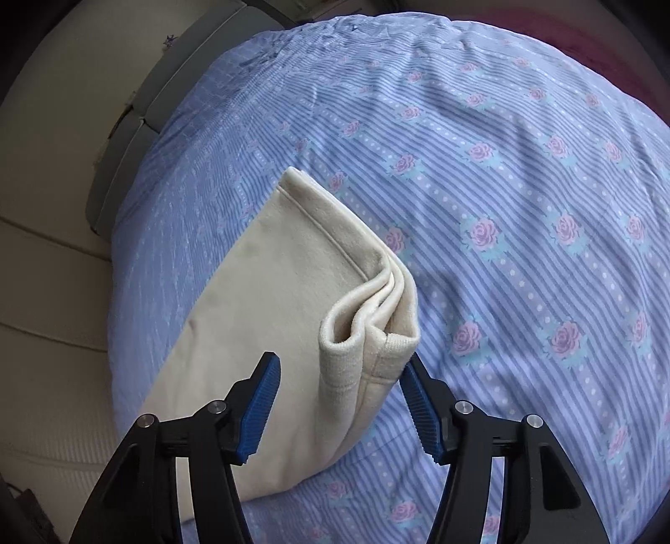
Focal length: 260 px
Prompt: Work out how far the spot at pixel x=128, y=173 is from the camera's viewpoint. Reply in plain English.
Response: Close to 105.1 cm.

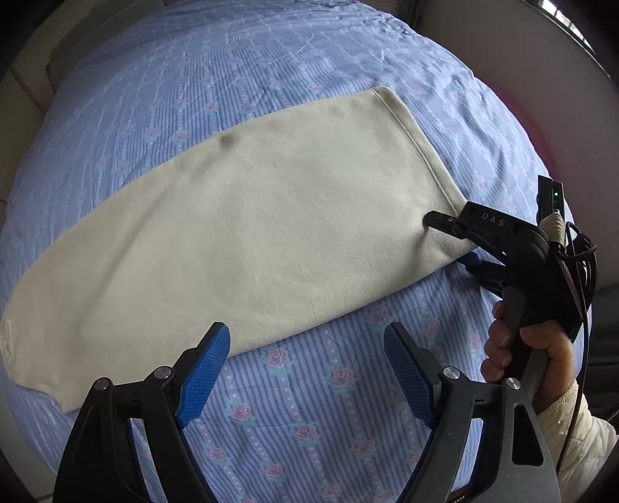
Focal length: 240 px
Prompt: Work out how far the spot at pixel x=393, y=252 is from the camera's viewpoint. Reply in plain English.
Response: Close to 22.9 cm.

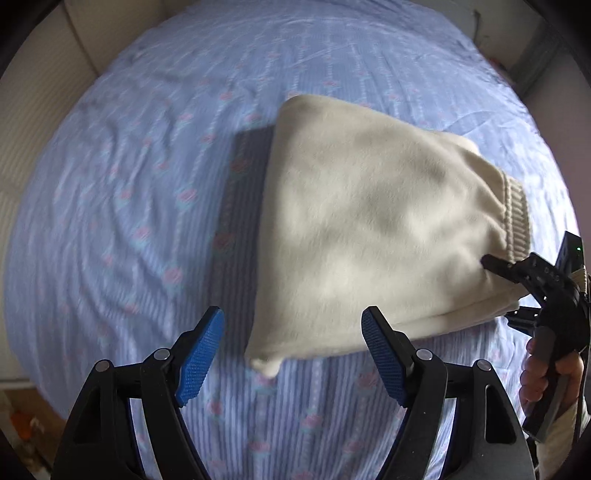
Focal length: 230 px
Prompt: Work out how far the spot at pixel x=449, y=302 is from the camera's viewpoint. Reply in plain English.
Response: Close to 16.9 cm.

